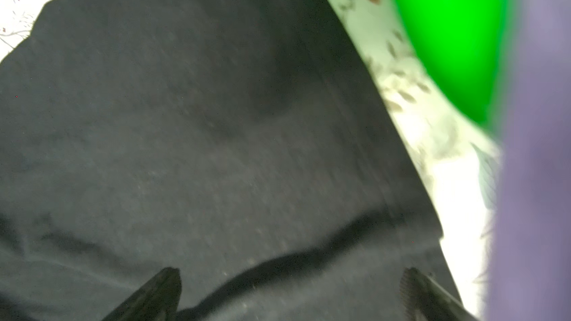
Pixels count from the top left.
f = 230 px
Q1. tool tip to the black cloth at [188, 137], distance please
(a) 3.7 cm (b) 6.5 cm (c) 2.1 cm (d) 11.7 cm
A1. d

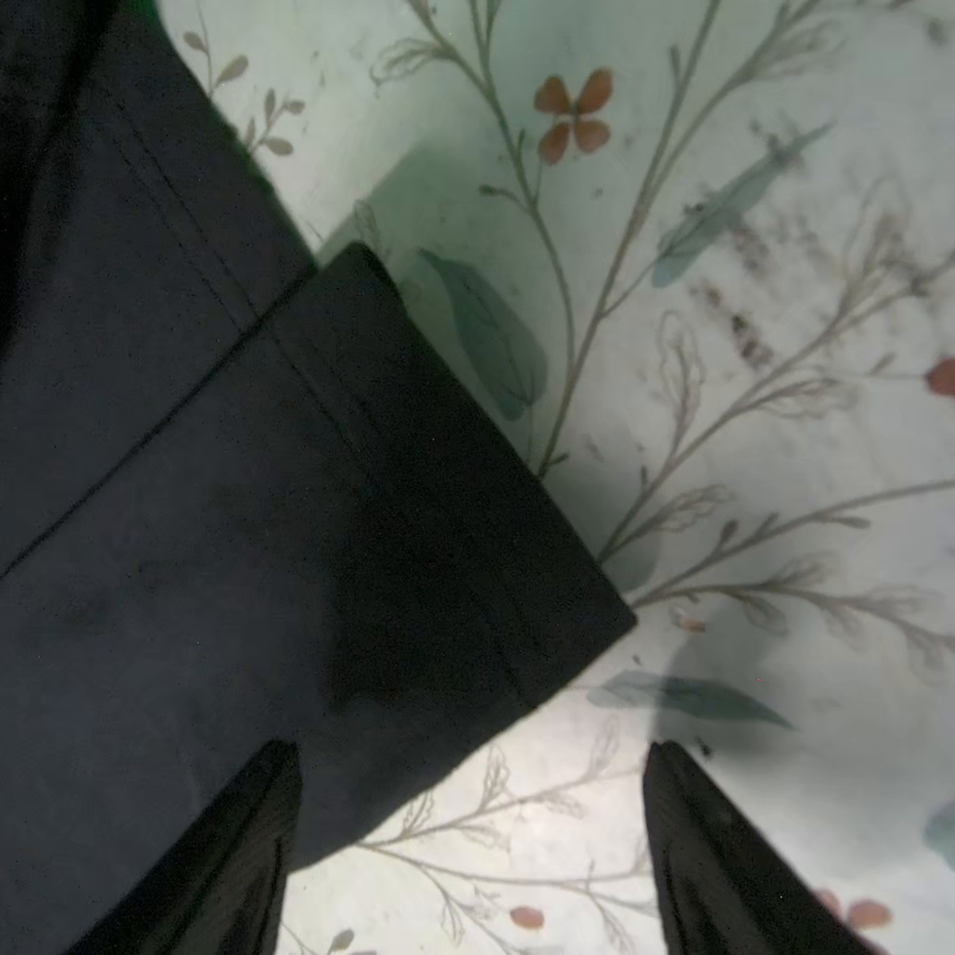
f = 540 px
Q2. tool tip to the black cloth at [142, 522], distance please
(a) 13.1 cm (b) 5.7 cm (c) 8.7 cm (d) 19.9 cm
A2. c

